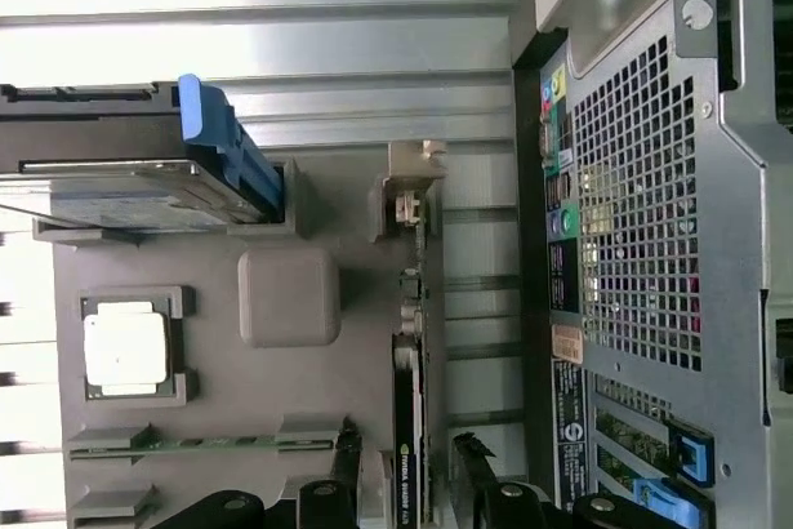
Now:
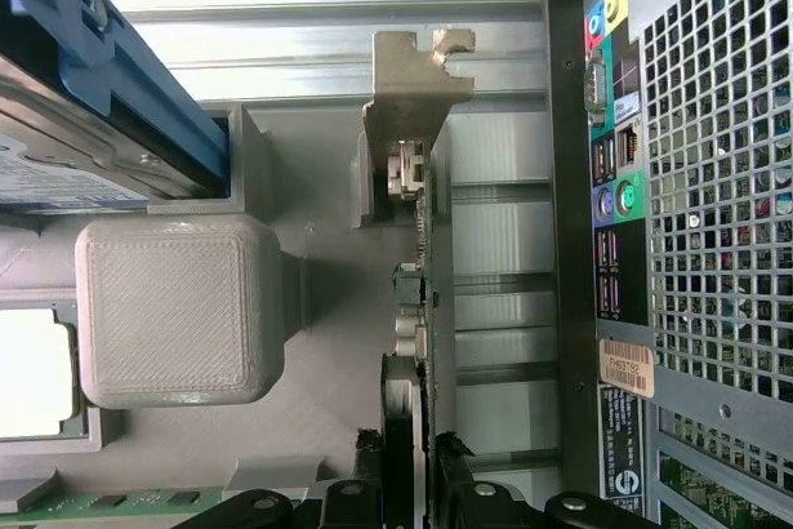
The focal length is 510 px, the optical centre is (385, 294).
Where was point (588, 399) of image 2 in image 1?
[544, 369]
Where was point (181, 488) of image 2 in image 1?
[242, 435]
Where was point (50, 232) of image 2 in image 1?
[146, 245]
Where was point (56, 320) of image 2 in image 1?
[153, 310]
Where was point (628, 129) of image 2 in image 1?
[566, 173]
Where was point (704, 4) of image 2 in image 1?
[604, 100]
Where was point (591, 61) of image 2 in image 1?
[543, 120]
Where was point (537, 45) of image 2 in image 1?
[507, 103]
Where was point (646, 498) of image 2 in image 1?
[588, 444]
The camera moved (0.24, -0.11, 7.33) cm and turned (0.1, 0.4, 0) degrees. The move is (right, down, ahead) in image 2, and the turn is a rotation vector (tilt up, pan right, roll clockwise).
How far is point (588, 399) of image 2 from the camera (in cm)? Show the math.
Same point in image 1: (544, 369)
Lens distortion: small
Corrected for the turn = (544, 369) rotated by (-0.1, -0.4, 0) degrees = (540, 370)
Shift in x = 540 - 588 = -48 px
Pixels from centre = 540 - 385 = 155 px
Depth = (focal length * move right - pixels from centre * move ahead) / shift = (510 * 0.24 - 155 * 7.33) / (-48) = (122.4 - 1136.15) / (-48) = -1013.75 / (-48) = 21.1 cm
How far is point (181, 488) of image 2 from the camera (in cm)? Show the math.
Same point in image 1: (242, 435)
Lens distortion: small
Corrected for the turn = (242, 435) rotated by (-0.1, -0.4, 0) degrees = (238, 436)
Shift in x = 238 - 181 = 57 px
Pixels from centre = 238 - 385 = -147 px
Depth = (focal length * move right - pixels from centre * move ahead) / shift = (510 * 0.24 - (-147) * 7.33) / 57 = (122.4 - (-1077.51)) / 57 = 1199.91 / 57 = 21.1 cm
